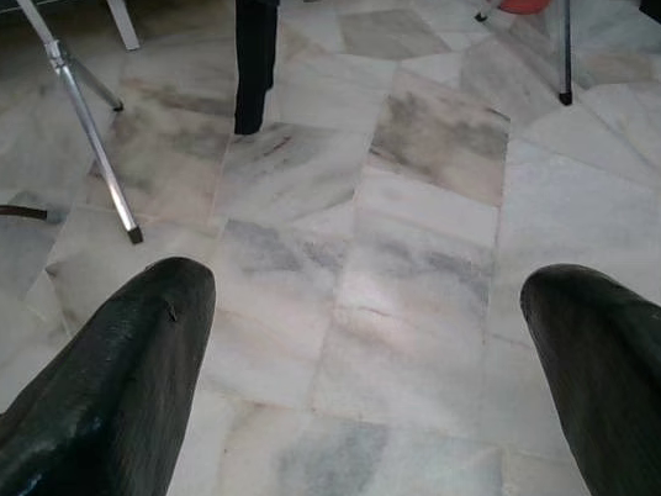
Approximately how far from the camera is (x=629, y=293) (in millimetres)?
78

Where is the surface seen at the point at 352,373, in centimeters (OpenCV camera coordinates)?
(3.7, 21.2, 84.0)

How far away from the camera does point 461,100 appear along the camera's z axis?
123.5 centimetres

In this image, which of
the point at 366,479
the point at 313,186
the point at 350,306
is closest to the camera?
the point at 366,479

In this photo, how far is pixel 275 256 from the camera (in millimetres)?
974

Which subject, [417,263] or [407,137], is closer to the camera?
[417,263]

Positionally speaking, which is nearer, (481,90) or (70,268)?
(70,268)

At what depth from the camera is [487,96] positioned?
4.079 feet

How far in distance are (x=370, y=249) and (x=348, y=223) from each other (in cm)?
7.7

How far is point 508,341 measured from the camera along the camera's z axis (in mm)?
865

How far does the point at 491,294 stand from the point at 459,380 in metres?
0.182

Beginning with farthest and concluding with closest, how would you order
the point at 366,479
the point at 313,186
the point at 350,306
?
the point at 313,186 → the point at 350,306 → the point at 366,479

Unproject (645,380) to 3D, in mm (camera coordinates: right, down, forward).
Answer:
(41, 17, 64)

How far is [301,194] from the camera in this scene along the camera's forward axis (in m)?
1.066

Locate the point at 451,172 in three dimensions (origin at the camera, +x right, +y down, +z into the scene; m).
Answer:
(0.268, -0.167, 1.095)

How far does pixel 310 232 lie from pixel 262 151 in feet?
0.868

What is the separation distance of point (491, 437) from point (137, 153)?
95.0 centimetres

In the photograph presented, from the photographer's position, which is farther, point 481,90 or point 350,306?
point 481,90

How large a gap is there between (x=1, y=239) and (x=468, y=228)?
948 millimetres

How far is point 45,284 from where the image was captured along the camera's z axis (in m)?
0.950

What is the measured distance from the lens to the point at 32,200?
42.57 inches

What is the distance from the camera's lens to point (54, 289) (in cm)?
94.4

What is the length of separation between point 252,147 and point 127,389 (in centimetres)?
113.5
